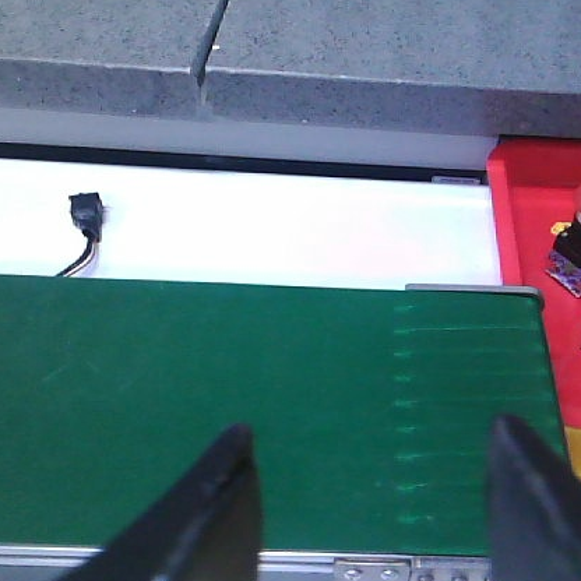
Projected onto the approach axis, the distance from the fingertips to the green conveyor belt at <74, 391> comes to 20 cm.
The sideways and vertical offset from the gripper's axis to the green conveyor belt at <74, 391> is 15 cm left and 10 cm down.
